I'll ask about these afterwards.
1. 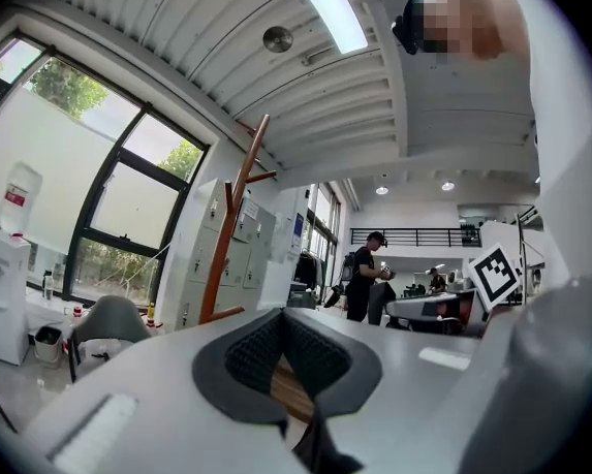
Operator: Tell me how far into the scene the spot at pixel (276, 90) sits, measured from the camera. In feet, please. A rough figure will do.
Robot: 4 feet
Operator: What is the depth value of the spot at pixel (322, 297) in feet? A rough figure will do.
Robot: 18 feet
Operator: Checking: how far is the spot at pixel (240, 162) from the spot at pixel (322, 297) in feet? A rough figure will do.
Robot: 16 feet
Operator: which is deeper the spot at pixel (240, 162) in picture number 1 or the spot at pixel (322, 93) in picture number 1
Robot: the spot at pixel (240, 162) in picture number 1
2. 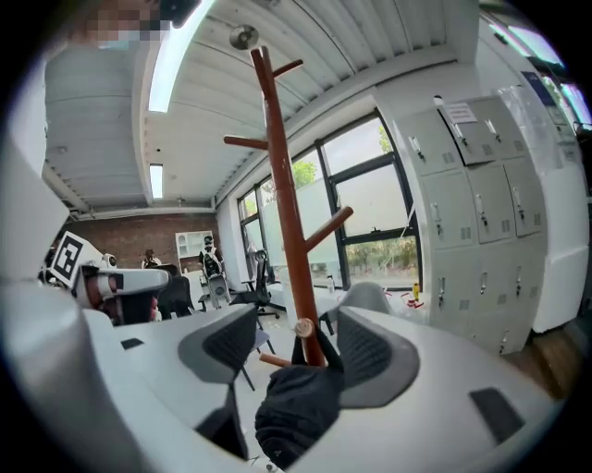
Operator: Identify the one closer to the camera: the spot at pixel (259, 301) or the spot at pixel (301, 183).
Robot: the spot at pixel (259, 301)
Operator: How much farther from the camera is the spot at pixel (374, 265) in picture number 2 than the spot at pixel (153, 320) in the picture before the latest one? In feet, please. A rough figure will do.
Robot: 2 feet
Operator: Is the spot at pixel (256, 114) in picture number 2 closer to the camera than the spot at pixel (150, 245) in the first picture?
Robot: nope
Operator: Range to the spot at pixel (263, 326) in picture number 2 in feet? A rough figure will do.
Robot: 6 feet
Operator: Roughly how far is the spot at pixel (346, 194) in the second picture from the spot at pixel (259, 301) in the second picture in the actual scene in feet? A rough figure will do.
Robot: 6 feet
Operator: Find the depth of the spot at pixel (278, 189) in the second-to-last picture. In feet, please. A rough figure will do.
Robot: 9 feet
